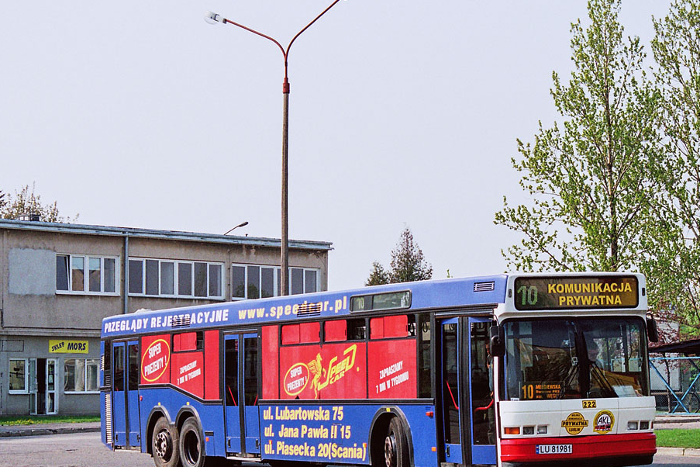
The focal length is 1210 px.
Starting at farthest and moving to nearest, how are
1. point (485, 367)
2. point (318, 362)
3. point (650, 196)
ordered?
1. point (650, 196)
2. point (318, 362)
3. point (485, 367)

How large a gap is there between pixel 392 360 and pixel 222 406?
4.58 m

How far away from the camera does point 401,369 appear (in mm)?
16689

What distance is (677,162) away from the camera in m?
45.6

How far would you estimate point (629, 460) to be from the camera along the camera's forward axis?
50.7 feet

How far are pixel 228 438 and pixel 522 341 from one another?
267 inches

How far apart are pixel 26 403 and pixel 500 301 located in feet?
120

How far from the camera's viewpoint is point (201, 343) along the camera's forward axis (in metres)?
21.1

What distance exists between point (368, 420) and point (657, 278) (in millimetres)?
29995

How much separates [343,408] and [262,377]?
2.22m

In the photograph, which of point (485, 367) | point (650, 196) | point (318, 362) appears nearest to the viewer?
point (485, 367)

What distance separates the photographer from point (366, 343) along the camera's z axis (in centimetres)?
1747

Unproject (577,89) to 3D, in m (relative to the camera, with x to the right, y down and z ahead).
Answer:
(8.50, -5.38, 45.34)

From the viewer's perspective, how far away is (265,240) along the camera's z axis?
5616 centimetres

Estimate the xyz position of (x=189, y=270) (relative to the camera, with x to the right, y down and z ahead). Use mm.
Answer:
(-7101, 1632, 53715)

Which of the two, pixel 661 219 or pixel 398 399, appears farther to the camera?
pixel 661 219

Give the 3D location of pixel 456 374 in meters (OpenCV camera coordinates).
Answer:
(1.39, 1.84, 15.79)

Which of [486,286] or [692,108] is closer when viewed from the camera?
[486,286]

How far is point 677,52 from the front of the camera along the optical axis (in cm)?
4591

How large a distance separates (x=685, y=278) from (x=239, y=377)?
29.4 meters

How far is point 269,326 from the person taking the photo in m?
19.6

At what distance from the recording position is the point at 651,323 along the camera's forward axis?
15.7m
